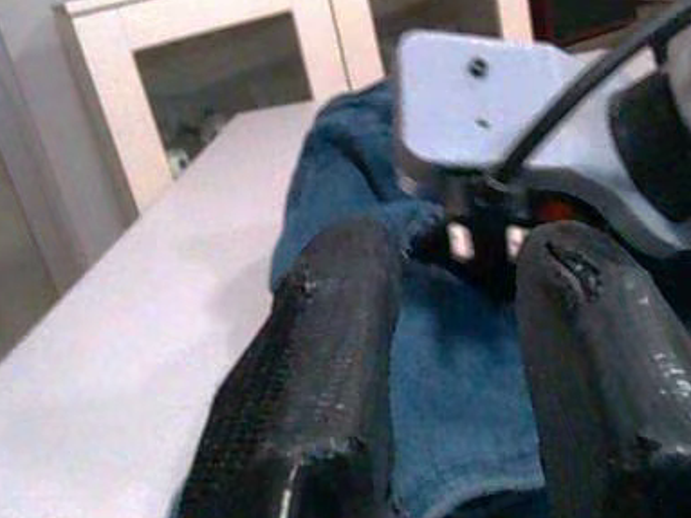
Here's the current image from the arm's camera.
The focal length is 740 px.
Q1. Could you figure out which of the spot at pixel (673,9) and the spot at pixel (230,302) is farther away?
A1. spot at pixel (230,302)

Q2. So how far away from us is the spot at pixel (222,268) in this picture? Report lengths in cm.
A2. 49

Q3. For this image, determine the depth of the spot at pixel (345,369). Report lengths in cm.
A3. 7

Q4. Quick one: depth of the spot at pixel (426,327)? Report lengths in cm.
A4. 27

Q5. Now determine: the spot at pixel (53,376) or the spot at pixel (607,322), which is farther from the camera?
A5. spot at pixel (53,376)

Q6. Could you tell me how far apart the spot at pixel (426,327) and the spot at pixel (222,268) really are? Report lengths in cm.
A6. 25

